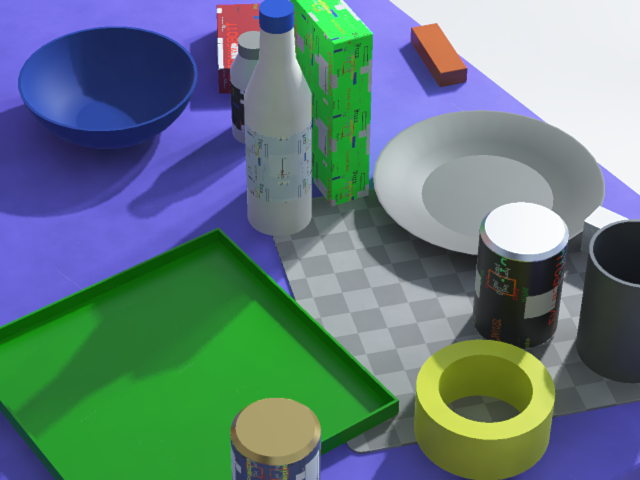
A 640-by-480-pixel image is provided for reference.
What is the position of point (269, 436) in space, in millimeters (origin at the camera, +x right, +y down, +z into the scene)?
(-37, 142, 1258)

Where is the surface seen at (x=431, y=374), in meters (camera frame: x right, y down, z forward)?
(0.090, 0.109, 1.406)

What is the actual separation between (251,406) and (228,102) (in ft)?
1.820

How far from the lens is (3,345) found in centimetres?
149.3

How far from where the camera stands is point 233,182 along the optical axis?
5.480 ft

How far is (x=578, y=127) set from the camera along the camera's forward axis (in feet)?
10.662

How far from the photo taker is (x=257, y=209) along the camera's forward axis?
159.6cm

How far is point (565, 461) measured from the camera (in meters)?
1.403

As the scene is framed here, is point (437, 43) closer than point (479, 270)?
No

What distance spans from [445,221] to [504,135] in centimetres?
13.6

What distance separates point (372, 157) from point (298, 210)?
138 millimetres

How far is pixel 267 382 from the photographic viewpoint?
4.794ft

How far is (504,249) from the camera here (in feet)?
4.686

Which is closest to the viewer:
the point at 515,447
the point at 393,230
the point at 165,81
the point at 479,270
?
the point at 515,447

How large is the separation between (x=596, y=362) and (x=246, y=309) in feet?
1.007

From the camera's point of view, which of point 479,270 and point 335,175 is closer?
point 479,270

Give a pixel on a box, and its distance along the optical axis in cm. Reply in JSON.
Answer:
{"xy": [336, 94], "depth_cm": 155.5}

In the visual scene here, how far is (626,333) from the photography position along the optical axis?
143.0 centimetres
